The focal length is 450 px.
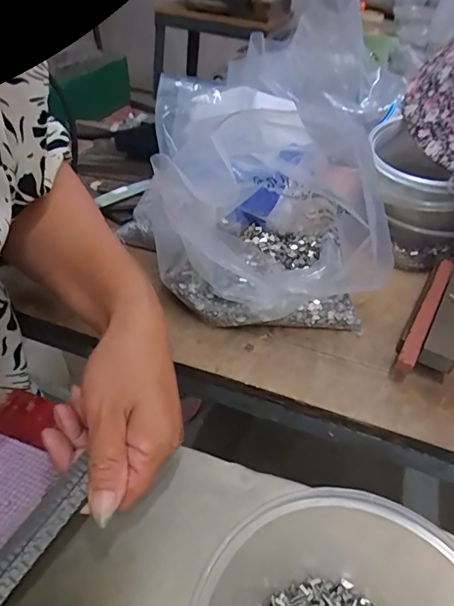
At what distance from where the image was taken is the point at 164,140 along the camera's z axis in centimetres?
43.9

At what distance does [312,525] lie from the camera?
0.875 ft

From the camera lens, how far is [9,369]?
0.364 metres

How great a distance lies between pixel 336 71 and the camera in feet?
1.494

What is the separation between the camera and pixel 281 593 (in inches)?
10.02

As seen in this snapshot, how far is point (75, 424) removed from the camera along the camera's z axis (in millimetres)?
269

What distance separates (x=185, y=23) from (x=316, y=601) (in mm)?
1611

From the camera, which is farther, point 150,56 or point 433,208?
point 150,56

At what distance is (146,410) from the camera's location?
247mm

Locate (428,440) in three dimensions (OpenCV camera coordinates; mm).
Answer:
(136, 93, 306)

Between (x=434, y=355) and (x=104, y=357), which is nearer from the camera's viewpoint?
(x=104, y=357)

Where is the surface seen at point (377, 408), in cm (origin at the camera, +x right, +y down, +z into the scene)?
(10.7, 7.5, 32.2)

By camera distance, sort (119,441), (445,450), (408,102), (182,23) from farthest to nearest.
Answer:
(182,23) → (408,102) → (445,450) → (119,441)

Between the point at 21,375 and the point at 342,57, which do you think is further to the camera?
the point at 342,57

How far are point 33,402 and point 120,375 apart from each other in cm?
13.7

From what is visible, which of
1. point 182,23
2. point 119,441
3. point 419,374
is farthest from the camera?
point 182,23

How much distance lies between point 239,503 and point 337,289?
0.179m

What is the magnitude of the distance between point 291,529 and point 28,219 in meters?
0.268

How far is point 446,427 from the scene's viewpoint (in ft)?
1.021

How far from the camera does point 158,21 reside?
1.487 m

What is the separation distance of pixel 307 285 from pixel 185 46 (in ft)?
5.712

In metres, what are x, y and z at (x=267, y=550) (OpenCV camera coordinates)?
(0.024, 0.145, 0.267)
